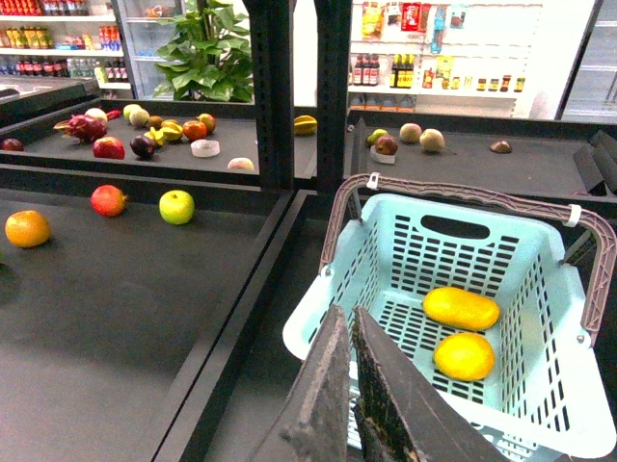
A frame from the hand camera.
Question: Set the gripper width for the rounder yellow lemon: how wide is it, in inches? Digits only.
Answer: 3

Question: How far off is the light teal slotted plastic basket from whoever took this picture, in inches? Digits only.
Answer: 27

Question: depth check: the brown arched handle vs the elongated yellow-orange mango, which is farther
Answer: elongated yellow-orange mango

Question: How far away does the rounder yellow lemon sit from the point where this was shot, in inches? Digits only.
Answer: 21

